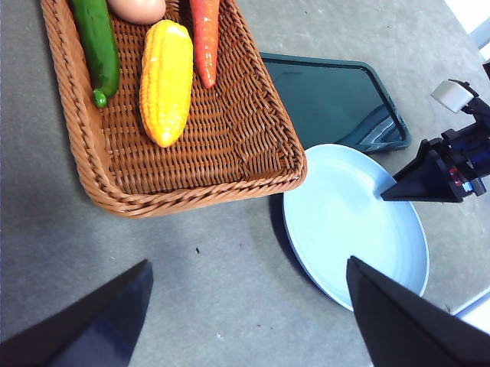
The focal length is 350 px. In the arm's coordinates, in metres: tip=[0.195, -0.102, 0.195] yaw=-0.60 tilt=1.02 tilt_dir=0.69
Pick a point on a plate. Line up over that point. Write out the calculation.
Plate: at (344, 222)
Where the gripper would land: (150, 349)
Error right in the picture ≈ 0.202 m
Error up in the picture ≈ 0.149 m
Picture right, in the arm's axes = (cos(yaw), sin(yaw)) = (cos(-0.60), sin(-0.60)) = (0.825, -0.565)
Picture up, in the arm's axes = (-sin(yaw), cos(yaw)) = (0.565, 0.825)
Move = error right × picture right + error up × picture up = 0.202 × (0.825, -0.565) + 0.149 × (0.565, 0.825) = (0.251, 0.009) m
New position = tip + move = (0.195, -0.102) + (0.251, 0.009) = (0.446, -0.093) m
Distance to move = √(0.251² + 0.009²) = 0.251 m
Lined up already (within 0.02 m)? 0.251 ≥ 0.02, so no
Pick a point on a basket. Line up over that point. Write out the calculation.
Basket: at (260, 146)
Where the gripper would land: (150, 349)
Error right in the picture ≈ 0.072 m
Error up in the picture ≈ 0.186 m
Picture right, in the arm's axes = (cos(yaw), sin(yaw)) = (cos(-0.60), sin(-0.60)) = (0.825, -0.565)
Picture up, in the arm's axes = (-sin(yaw), cos(yaw)) = (0.565, 0.825)
Move = error right × picture right + error up × picture up = 0.072 × (0.825, -0.565) + 0.186 × (0.565, 0.825) = (0.164, 0.113) m
New position = tip + move = (0.195, -0.102) + (0.164, 0.113) = (0.359, 0.011) m
Distance to move = √(0.164² + 0.113²) = 0.199 m
Lined up already (within 0.02 m)? 0.199 ≥ 0.02, so no
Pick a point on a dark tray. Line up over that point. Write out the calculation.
Dark tray: at (329, 100)
Where the gripper would land: (150, 349)
Error right in the picture ≈ 0.198 m
Error up in the picture ≈ 0.339 m
Picture right, in the arm's axes = (cos(yaw), sin(yaw)) = (cos(-0.60), sin(-0.60)) = (0.825, -0.565)
Picture up, in the arm's axes = (-sin(yaw), cos(yaw)) = (0.565, 0.825)
Move = error right × picture right + error up × picture up = 0.198 × (0.825, -0.565) + 0.339 × (0.565, 0.825) = (0.355, 0.168) m
New position = tip + move = (0.195, -0.102) + (0.355, 0.168) = (0.550, 0.066) m
Distance to move = √(0.355² + 0.168²) = 0.393 m
Lined up already (within 0.02 m)? 0.393 ≥ 0.02, so no
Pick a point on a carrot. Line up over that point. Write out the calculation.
Carrot: at (204, 39)
Where the gripper would land: (150, 349)
Error right in the picture ≈ -0.003 m
Error up in the picture ≈ 0.295 m
Picture right, in the arm's axes = (cos(yaw), sin(yaw)) = (cos(-0.60), sin(-0.60)) = (0.825, -0.565)
Picture up, in the arm's axes = (-sin(yaw), cos(yaw)) = (0.565, 0.825)
Move = error right × picture right + error up × picture up = -0.003 × (0.825, -0.565) + 0.295 × (0.565, 0.825) = (0.164, 0.245) m
New position = tip + move = (0.195, -0.102) + (0.164, 0.245) = (0.359, 0.143) m
Distance to move = √(0.164² + 0.245²) = 0.295 m
Lined up already (within 0.02 m)? 0.295 ≥ 0.02, so no
